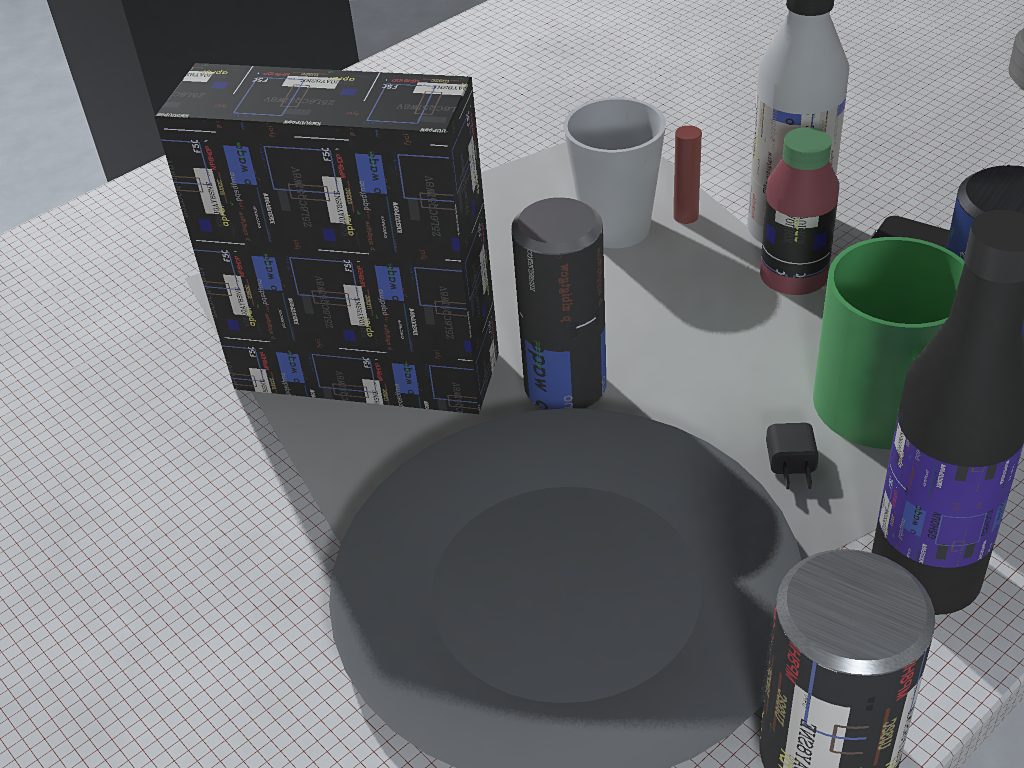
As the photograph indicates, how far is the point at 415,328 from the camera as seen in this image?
0.781m

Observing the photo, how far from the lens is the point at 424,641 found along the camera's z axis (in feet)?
2.257

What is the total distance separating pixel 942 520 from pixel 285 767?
350mm

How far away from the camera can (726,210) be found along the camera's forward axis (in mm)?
964

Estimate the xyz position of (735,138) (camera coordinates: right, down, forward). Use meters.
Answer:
(0.180, -0.197, 1.035)

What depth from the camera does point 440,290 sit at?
0.756 m

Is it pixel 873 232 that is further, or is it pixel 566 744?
pixel 873 232

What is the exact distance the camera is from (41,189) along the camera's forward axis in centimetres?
258.8

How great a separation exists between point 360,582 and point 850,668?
0.289 m

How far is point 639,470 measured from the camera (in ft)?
2.508

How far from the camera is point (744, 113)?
106.1 cm

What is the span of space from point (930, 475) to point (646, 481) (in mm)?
185

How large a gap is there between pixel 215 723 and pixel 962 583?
1.295 feet

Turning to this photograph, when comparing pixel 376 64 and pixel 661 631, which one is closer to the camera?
pixel 661 631

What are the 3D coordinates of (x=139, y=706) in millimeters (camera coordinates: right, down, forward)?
(-196, 170, 678)

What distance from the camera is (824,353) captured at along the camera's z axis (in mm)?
770

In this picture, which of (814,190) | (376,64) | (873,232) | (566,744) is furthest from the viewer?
(376,64)
